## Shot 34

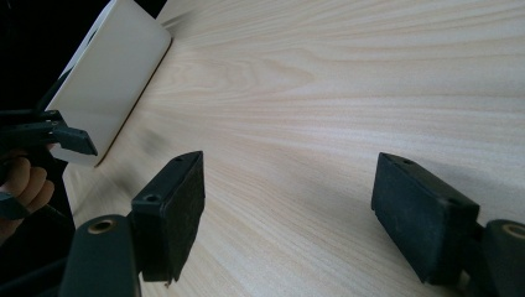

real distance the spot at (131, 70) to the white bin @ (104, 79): 4.0 centimetres
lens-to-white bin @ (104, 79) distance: 38.9 centimetres
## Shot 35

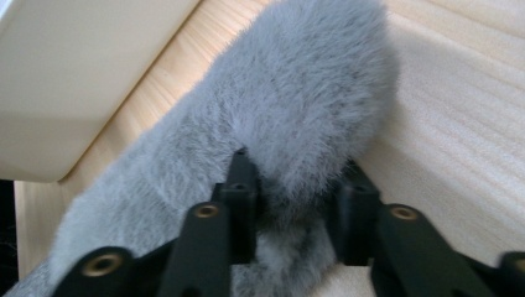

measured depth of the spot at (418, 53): 12.2 centimetres
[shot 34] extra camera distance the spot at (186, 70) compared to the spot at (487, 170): 25.6 centimetres
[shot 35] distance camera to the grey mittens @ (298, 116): 8.6 centimetres
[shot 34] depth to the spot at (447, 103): 11.5 centimetres
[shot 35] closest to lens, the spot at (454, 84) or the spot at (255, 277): the spot at (255, 277)
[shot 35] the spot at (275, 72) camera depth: 9.4 centimetres
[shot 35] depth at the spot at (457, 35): 11.6 centimetres
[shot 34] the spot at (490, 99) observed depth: 10.5 centimetres
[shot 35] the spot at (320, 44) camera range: 8.9 centimetres
